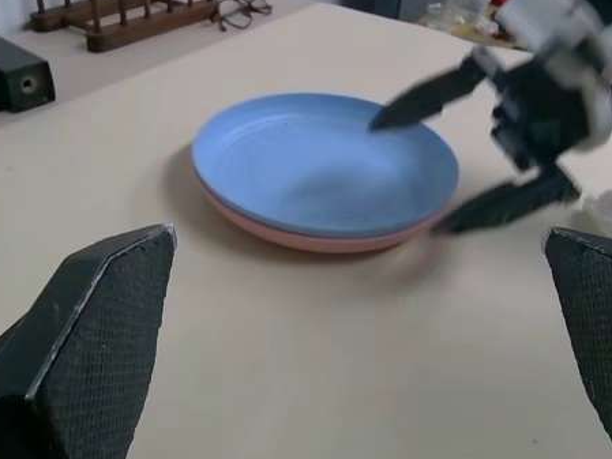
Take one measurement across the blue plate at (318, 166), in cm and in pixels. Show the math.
True size ≈ 18.3 cm
Endpoints: (195, 166), (457, 166)
Size in the image = 457 − 195 = 262 px
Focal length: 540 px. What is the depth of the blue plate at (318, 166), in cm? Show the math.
Depth = focal length × true size ÷ size in the image = 540 × 18.3 ÷ 262 = 37.7 cm
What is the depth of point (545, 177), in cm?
31.1
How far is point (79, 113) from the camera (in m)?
0.468
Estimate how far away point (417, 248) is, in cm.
34.9
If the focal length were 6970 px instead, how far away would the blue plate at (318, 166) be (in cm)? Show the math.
Depth = focal length × true size ÷ size in the image = 6970 × 18.3 ÷ 262 = 486.8 cm
